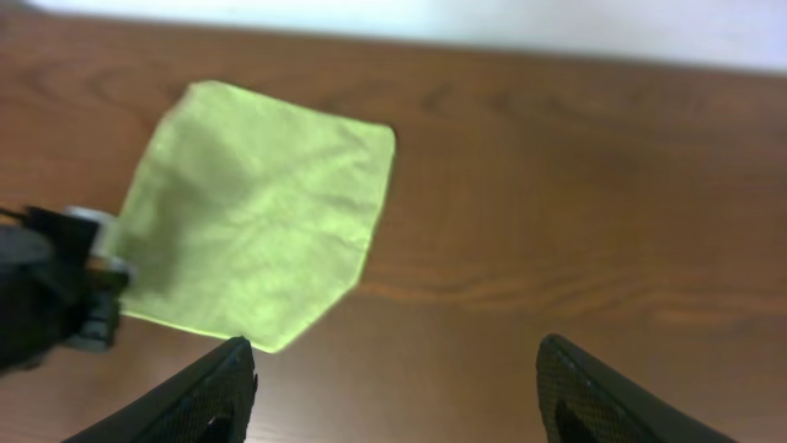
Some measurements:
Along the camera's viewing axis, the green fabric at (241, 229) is 48 cm out.
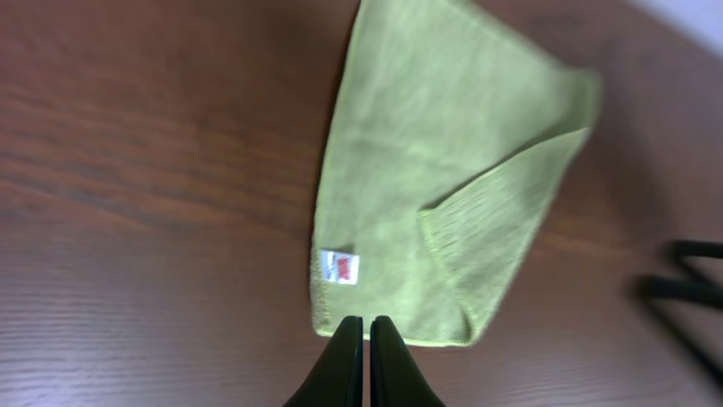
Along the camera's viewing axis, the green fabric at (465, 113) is 35 cm out.
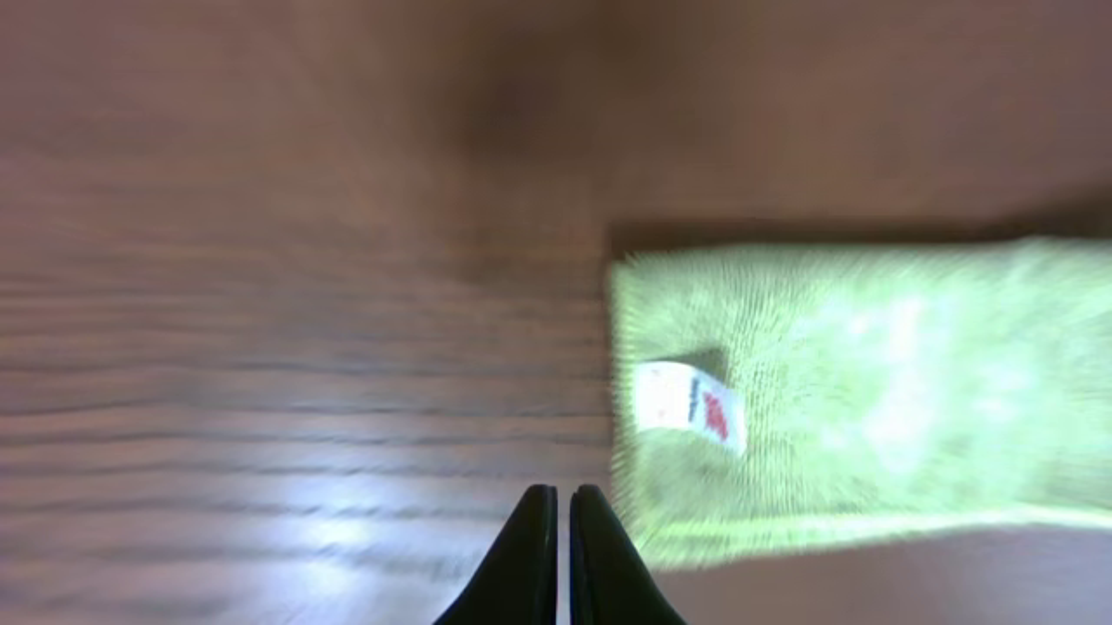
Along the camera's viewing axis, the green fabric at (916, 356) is 21 cm out.
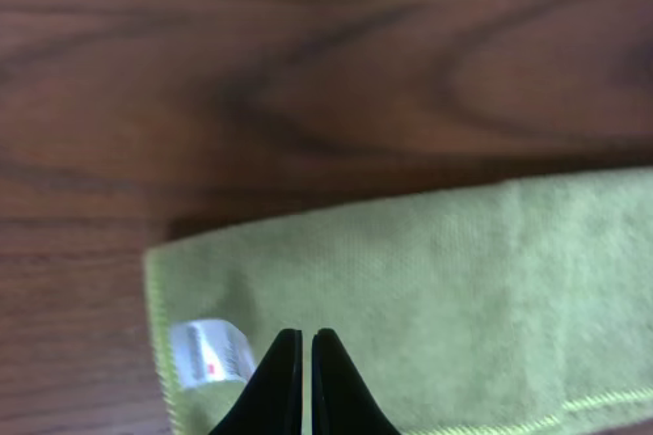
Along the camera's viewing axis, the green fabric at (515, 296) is 18 cm out.
